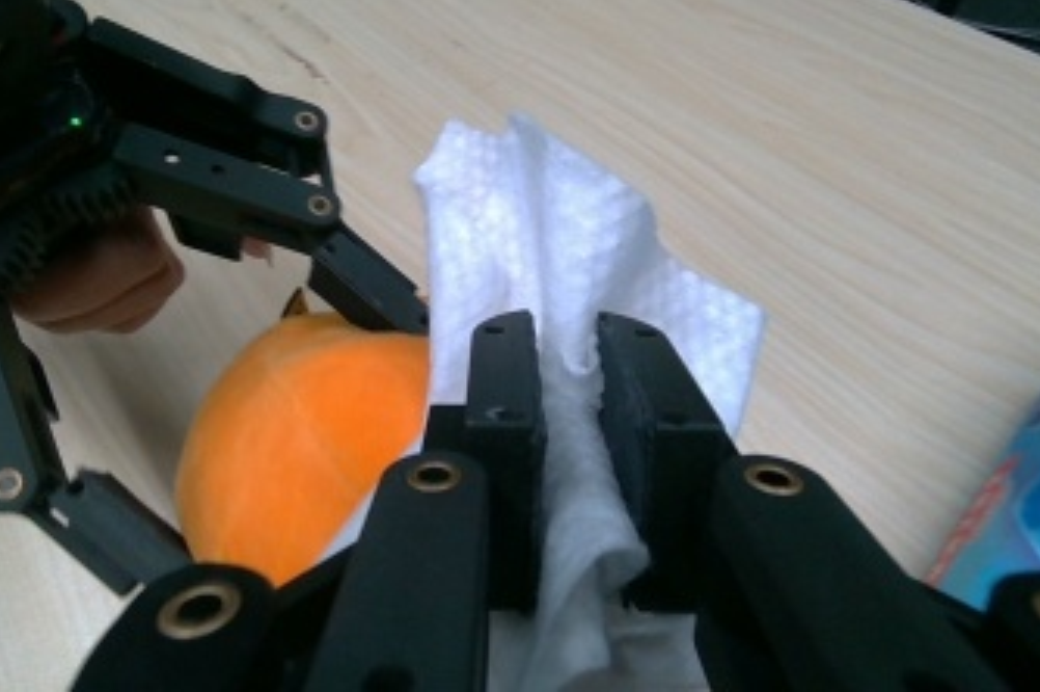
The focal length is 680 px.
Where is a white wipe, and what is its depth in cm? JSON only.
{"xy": [568, 241], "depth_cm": 11.9}
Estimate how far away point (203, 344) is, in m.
0.269
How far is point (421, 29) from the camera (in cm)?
41.4
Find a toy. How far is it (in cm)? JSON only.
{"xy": [303, 428], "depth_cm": 11.1}
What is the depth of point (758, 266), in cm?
29.5
